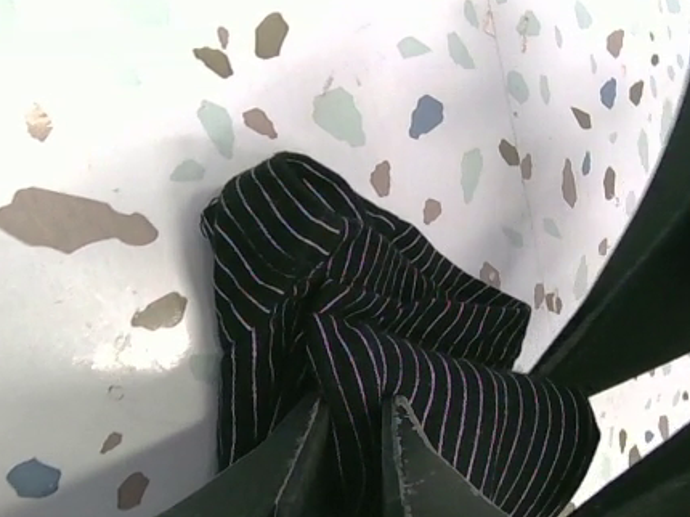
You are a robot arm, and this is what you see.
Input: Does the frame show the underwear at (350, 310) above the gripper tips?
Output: Yes.
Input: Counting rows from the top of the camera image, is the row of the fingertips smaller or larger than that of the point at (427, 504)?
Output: Smaller.
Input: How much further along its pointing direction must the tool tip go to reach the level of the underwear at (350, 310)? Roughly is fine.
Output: About 2 cm.
